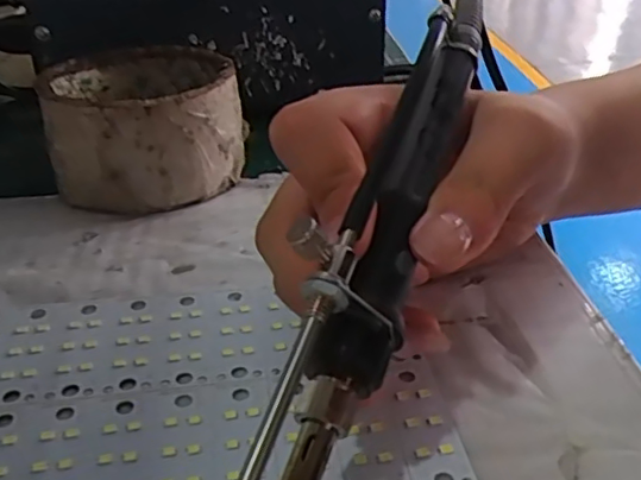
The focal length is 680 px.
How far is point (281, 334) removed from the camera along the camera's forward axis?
21.5cm

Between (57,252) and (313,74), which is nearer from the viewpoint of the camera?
(57,252)

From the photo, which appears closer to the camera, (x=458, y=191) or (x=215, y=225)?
(x=458, y=191)

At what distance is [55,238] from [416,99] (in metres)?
0.157

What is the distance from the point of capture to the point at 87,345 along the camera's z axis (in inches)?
8.27

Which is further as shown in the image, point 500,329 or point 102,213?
point 102,213

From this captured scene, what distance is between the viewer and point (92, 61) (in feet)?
1.045

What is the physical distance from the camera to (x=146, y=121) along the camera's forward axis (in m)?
0.264

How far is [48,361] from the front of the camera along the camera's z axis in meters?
0.204

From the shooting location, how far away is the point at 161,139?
0.883ft

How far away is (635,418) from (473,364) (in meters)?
0.045

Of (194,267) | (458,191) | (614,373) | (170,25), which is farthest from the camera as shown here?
(170,25)

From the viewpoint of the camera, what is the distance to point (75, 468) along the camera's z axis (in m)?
0.171

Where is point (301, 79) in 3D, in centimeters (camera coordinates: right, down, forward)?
(-1.0, -8.6, 36.2)

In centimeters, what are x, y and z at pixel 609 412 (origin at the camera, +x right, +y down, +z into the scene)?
(7.9, 4.7, 18.4)

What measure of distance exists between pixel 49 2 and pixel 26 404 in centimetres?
21.7

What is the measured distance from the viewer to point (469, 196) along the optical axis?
17.5cm

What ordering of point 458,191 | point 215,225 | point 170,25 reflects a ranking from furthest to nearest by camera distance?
point 170,25 → point 215,225 → point 458,191

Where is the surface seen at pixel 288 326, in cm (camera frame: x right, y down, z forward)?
(-1.0, 2.8, 21.7)

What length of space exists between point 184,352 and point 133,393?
0.068ft

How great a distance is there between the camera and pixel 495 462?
6.81 inches

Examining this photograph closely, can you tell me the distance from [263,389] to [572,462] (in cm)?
8.5
